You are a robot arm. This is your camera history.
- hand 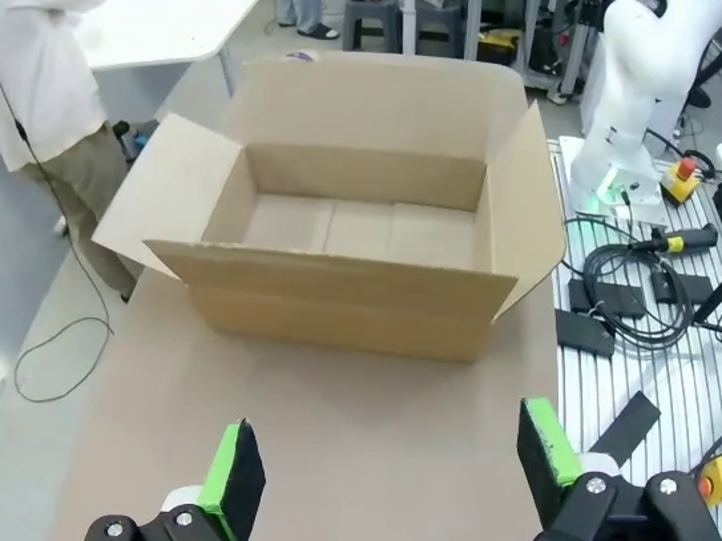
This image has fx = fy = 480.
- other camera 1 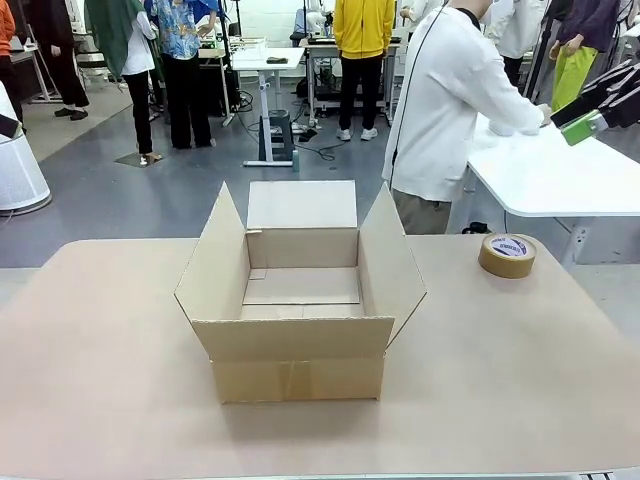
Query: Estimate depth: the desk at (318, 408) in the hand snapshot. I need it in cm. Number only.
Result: 55.4
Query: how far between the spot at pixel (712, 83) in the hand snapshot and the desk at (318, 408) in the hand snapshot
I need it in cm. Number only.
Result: 388.9
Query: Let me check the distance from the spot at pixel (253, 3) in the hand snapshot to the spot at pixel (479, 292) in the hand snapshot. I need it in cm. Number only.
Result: 122.3
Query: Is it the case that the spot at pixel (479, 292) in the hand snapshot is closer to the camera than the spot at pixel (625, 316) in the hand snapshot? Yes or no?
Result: yes
